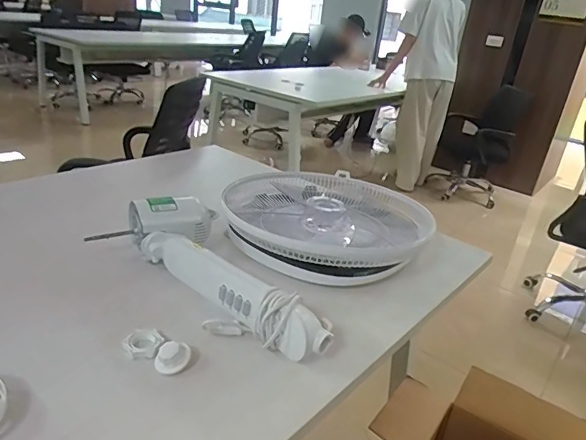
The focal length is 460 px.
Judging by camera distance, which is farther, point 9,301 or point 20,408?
point 9,301

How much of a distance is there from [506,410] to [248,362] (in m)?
0.69

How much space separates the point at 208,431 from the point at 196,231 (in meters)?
0.43

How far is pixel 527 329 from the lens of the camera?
7.825 ft

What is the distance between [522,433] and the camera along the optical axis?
1.01 metres

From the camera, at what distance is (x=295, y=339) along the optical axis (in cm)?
65.6

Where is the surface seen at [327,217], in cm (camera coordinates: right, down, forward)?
(7.6, -0.6, 101.0)

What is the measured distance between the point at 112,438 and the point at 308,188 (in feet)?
2.65

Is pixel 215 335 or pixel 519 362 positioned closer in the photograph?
pixel 215 335

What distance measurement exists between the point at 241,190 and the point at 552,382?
1.73m

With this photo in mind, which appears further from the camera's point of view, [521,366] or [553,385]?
[521,366]

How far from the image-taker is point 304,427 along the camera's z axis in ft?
1.93

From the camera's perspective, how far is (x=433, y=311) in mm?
866

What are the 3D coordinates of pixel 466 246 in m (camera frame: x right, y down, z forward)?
(0.422, 0.066, 1.123)

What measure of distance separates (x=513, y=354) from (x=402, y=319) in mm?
1939

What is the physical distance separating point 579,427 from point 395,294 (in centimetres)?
51.0

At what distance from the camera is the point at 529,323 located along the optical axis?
2386 millimetres

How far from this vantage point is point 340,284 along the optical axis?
3.052 feet

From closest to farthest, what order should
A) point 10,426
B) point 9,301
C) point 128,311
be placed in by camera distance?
point 10,426 < point 9,301 < point 128,311

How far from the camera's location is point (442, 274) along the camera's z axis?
0.98m

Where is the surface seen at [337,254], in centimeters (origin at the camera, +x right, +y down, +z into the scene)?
(8.0, 6.1, 82.0)

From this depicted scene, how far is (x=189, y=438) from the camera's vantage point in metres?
0.55

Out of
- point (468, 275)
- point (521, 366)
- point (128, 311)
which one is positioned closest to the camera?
point (128, 311)
